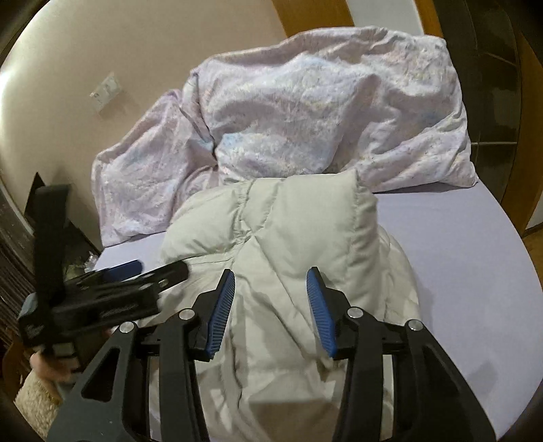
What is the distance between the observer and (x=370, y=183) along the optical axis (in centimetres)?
36.0

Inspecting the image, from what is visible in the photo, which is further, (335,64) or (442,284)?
(335,64)

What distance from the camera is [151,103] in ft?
1.537

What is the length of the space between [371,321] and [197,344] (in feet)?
0.212

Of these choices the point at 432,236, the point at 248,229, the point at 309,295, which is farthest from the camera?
the point at 432,236

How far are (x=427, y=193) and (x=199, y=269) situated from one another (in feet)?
1.353

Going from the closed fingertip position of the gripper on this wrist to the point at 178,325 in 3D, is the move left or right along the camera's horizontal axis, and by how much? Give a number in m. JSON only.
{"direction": "left", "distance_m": 0.036}

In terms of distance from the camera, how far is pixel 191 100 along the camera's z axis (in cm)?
39.9

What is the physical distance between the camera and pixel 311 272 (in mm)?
110

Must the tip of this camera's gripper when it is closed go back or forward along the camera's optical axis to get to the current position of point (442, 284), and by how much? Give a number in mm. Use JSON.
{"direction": "forward", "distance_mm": 74}

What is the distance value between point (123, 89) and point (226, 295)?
708mm

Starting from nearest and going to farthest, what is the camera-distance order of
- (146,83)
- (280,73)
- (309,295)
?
(309,295)
(280,73)
(146,83)

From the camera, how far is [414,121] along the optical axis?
0.292 m

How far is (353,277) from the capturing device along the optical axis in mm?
105

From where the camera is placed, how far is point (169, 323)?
0.219ft

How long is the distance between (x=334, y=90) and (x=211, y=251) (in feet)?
1.026

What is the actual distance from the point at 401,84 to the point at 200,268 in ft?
1.375

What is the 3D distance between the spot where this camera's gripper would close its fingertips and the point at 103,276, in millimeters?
174

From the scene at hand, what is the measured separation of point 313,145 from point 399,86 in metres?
0.202

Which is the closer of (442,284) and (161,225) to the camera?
(442,284)

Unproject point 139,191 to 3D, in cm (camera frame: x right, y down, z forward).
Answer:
(-35.4, -7.9, 48.6)

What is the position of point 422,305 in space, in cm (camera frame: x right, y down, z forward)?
(19.4, 10.8, 20.2)

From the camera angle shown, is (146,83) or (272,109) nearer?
(272,109)

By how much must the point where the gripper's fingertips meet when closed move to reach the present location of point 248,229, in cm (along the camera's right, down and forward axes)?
(-2.1, -2.9, 5.6)

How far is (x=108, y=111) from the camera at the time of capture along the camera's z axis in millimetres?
486

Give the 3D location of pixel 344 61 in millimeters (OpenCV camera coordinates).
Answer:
(136, -293, 286)

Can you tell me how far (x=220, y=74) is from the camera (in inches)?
14.24
